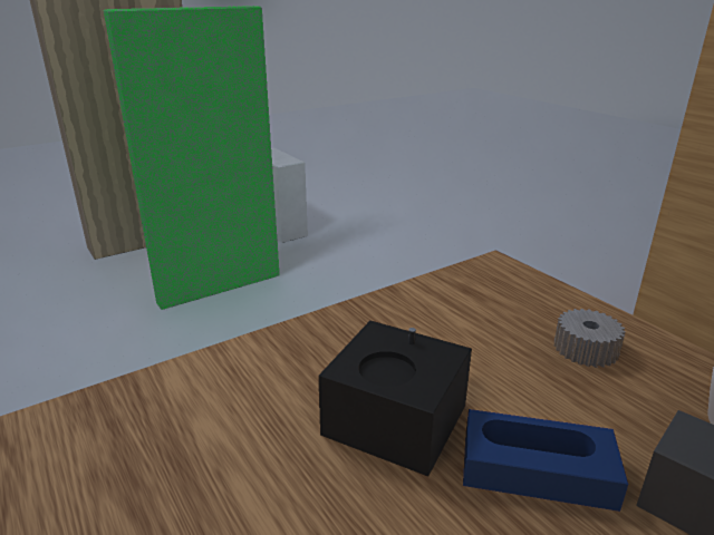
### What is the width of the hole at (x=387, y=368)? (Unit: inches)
roughly 1.3 inches

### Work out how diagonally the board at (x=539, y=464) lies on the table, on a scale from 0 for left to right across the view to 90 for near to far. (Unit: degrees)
roughly 12°

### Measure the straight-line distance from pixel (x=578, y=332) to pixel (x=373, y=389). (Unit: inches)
roughly 6.7 inches

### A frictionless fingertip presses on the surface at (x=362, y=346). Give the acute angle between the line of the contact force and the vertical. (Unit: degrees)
roughly 0°

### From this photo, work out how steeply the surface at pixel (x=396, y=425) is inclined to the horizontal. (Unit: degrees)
roughly 90°

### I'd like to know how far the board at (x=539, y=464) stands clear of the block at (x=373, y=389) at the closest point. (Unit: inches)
roughly 0.3 inches

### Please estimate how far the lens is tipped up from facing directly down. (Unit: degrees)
roughly 63°

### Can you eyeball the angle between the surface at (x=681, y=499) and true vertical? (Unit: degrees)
roughly 0°

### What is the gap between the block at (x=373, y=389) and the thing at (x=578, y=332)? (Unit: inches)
roughly 3.6 inches

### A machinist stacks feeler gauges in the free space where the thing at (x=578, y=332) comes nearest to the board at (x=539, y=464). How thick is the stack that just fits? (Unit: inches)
roughly 3.3 inches

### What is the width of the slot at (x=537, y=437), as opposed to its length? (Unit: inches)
roughly 0.8 inches

